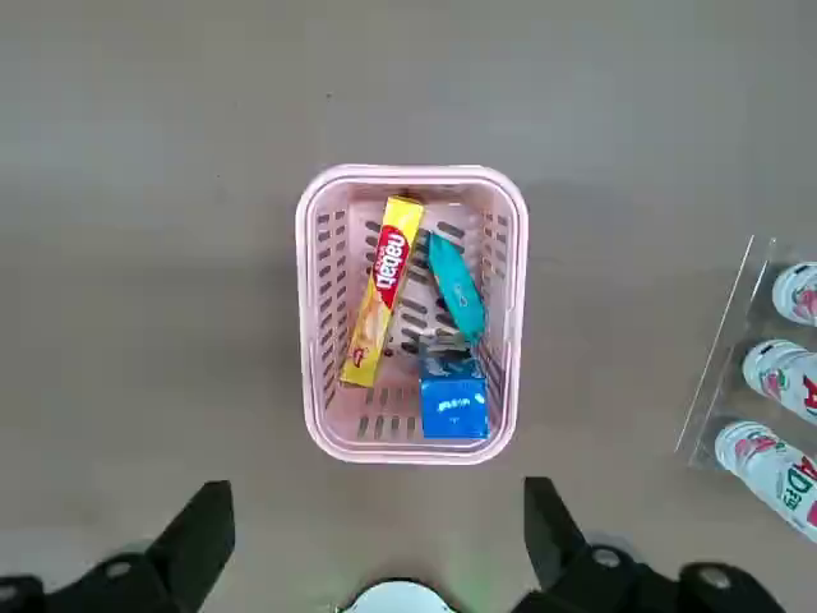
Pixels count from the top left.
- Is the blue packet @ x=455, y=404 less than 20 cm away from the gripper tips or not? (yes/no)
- no
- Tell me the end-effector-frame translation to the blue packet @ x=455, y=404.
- right by 4.7 cm, down by 6.1 cm, forward by 27.3 cm
